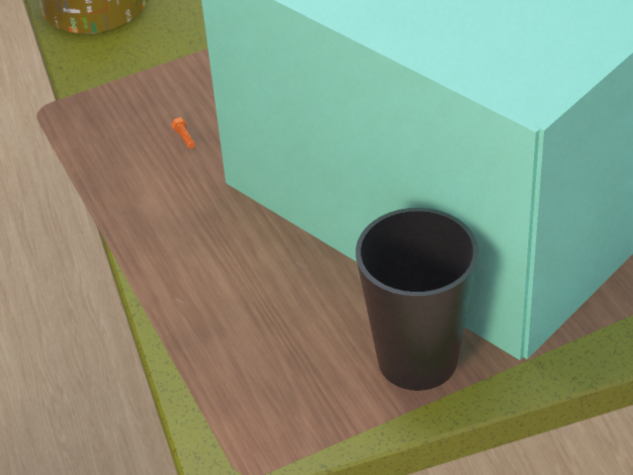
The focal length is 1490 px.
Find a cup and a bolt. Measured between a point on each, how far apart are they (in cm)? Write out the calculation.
Cup: at (416, 319), depth: about 86.9 cm
Bolt: at (182, 130), depth: about 110.4 cm
Difference in the image plane: about 20.2 cm
Depth difference = 110.4 - 86.9 = 23.5 cm
Distance = sqrt(difference in the image plane^2 + depth difference^2) = sqrt(20.2^2 + 23.5^2) = 31.0 cm
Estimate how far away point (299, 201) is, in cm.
101.7
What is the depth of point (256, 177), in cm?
103.8
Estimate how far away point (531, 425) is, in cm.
92.6
